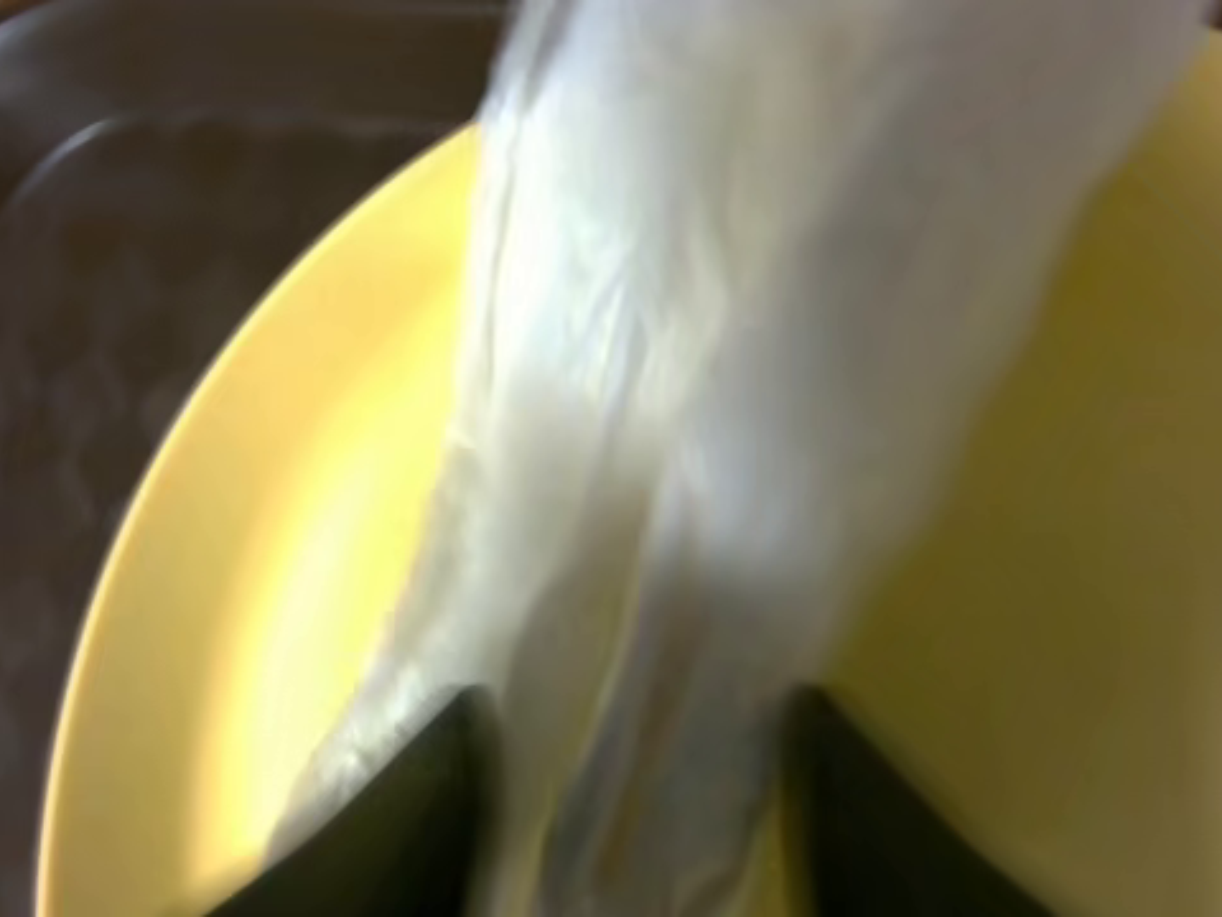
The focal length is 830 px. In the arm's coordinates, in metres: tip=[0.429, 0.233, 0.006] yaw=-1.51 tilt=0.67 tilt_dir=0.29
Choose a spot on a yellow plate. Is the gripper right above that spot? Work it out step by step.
Yellow plate: pixel (1144, 666)
Going straight down, the gripper lands at: (629, 758)
Error right in the picture ≈ 0.059 m
Error up in the picture ≈ 0.010 m
Picture right, in the arm's axes = (cos(yaw), sin(yaw)) = (cos(-1.51), sin(-1.51)) = (0.061, -0.998)
Picture up, in the arm's axes = (-sin(yaw), cos(yaw)) = (0.998, 0.061)
Move = error right × picture right + error up × picture up = 0.059 × (0.061, -0.998) + 0.010 × (0.998, 0.061) = (0.014, -0.058) m
Target = tip + move = (0.429, 0.233) + (0.014, -0.058) = (0.443, 0.175) m
Length of the move = √(0.014² + (-0.058)²) = 0.060 m
Lined up (within 0.02 m)? 0.060 ≥ 0.02, so no
